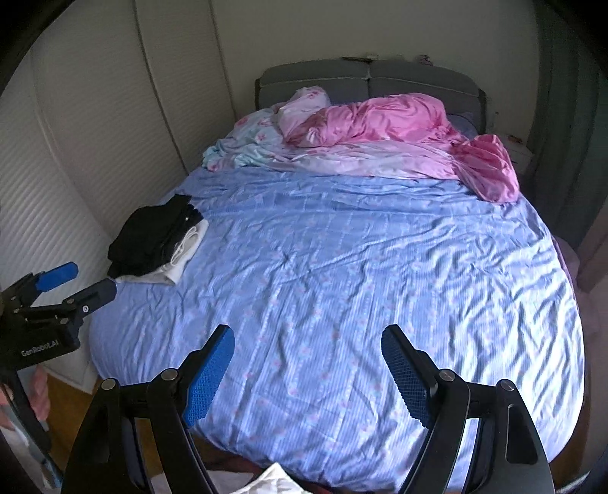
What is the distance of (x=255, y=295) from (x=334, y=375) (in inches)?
9.97

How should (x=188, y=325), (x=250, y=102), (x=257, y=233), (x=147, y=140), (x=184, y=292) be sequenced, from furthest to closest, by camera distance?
(x=250, y=102) → (x=147, y=140) → (x=257, y=233) → (x=184, y=292) → (x=188, y=325)

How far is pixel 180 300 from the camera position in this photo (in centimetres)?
55.5

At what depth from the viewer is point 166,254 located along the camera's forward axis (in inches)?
21.19

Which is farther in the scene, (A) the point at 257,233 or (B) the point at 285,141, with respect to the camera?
(B) the point at 285,141

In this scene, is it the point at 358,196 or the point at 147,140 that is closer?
the point at 358,196

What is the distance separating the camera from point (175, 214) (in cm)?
59.6

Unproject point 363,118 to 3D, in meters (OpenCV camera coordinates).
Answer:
(0.217, -0.549, 0.764)

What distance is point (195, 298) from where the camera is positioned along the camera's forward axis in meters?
0.549

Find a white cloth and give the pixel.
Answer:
(274,483)

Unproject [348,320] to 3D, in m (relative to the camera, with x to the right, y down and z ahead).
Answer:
(0.083, 0.123, 0.464)

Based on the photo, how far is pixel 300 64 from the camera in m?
1.388

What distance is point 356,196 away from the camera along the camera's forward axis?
67.0 centimetres

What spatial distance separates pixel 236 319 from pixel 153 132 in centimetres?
154.6

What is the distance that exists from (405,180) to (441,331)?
512 millimetres

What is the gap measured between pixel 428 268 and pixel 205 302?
557 mm

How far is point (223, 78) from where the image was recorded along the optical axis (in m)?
1.661

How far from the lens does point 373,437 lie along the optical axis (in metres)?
0.324
